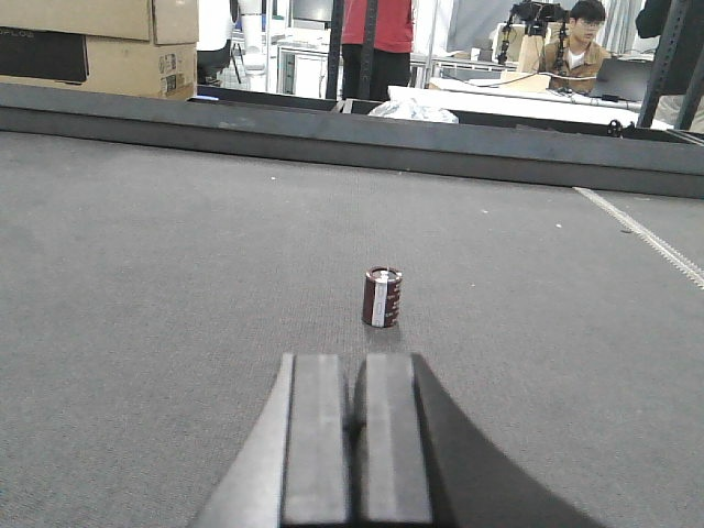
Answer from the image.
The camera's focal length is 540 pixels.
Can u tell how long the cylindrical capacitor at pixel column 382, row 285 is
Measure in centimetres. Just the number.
4.8

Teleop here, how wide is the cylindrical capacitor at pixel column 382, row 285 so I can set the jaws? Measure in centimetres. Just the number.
2.7

